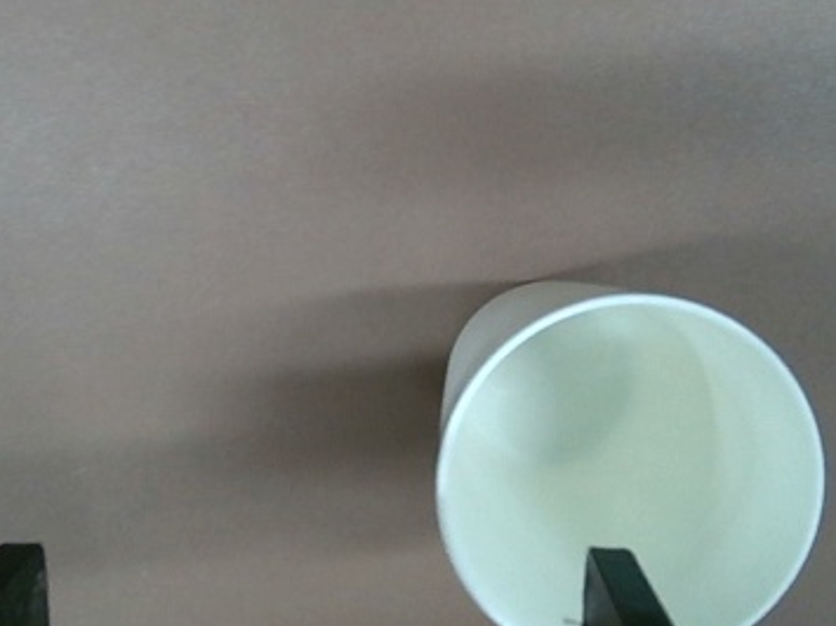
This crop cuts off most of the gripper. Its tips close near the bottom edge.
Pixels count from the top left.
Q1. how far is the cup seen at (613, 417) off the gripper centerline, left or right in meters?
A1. right 0.079 m

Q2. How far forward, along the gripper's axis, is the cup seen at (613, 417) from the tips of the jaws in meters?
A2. 0.097 m

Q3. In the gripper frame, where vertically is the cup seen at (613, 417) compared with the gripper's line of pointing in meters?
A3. up 0.007 m

